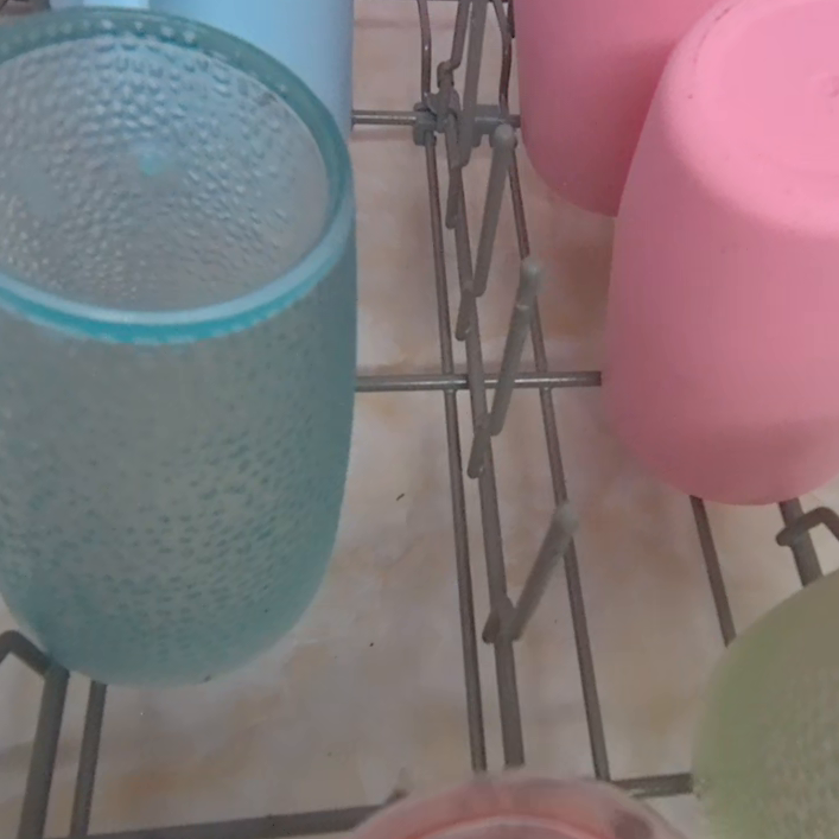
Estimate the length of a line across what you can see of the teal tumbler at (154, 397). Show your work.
Real span ≈ 12.2 cm
Edge pixels: (106, 8), (189, 680)
Span in the image = √((189 - 106)² + (680 - 8)²) = 677 px
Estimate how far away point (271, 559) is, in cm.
15.4
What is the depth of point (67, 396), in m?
0.10
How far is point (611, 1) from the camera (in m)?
0.20
